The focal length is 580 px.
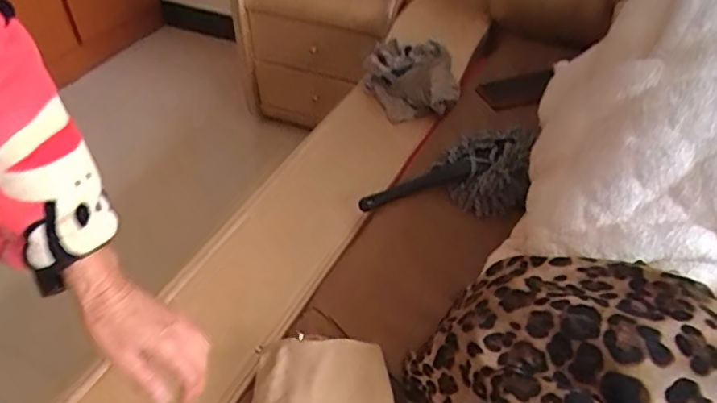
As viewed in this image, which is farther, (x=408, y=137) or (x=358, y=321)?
(x=408, y=137)

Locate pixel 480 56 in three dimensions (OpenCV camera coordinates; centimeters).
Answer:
(29.7, -35.4, 140.6)

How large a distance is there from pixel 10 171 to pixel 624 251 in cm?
57.7

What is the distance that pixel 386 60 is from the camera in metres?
1.118

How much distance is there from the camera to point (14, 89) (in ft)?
1.445

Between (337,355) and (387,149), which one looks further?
(387,149)

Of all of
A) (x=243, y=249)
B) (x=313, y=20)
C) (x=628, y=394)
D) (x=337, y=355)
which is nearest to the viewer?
(x=628, y=394)

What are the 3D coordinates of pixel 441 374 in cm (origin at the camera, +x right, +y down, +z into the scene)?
(8.4, 17.5, 58.4)

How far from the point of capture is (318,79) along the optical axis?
158.0cm

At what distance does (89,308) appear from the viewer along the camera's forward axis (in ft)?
1.613

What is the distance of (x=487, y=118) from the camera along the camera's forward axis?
104.8 centimetres

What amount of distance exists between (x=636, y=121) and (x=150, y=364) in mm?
562

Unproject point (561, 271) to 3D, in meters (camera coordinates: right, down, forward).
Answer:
(0.203, 0.069, 0.576)

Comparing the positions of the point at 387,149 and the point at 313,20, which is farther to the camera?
the point at 313,20

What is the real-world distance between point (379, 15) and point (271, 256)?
744 mm

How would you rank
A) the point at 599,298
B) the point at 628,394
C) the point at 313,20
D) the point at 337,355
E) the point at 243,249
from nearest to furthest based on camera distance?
the point at 628,394, the point at 599,298, the point at 337,355, the point at 243,249, the point at 313,20

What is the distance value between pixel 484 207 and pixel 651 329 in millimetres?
395

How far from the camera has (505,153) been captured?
2.932 ft

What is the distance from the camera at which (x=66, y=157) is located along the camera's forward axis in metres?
0.475

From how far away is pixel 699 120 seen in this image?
0.583 meters

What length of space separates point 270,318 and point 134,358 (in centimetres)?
32.5

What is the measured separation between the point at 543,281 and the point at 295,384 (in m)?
0.281

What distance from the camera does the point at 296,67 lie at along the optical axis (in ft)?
5.331
